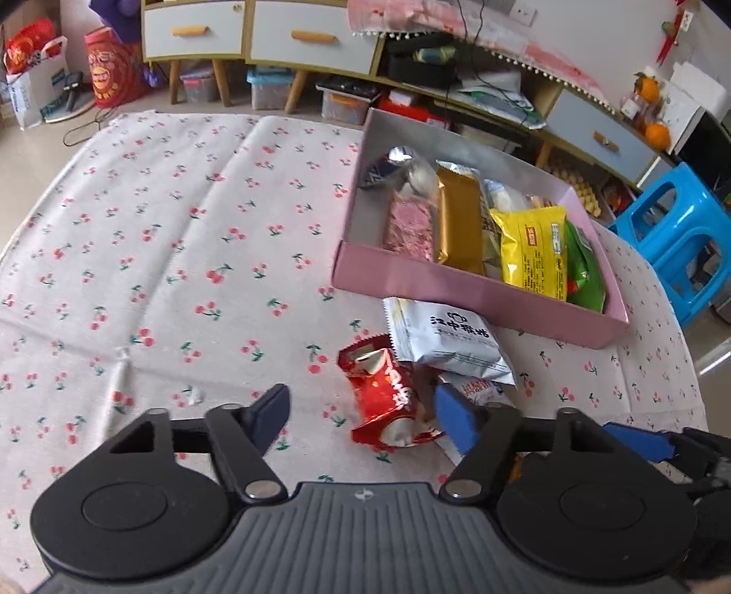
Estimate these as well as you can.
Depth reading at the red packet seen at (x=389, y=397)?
About 16.3 centimetres from the camera.

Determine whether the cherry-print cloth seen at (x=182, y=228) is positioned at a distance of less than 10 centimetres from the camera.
Nope

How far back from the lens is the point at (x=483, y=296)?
Roughly 21.5 centimetres.

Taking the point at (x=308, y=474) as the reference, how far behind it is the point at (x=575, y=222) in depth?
Around 15.4 centimetres, I think.

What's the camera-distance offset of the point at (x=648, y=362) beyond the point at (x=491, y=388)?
It's 7.4 centimetres deeper.

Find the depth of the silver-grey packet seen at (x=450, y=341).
The camera is 18.5 centimetres from the silver-grey packet seen at (x=450, y=341).

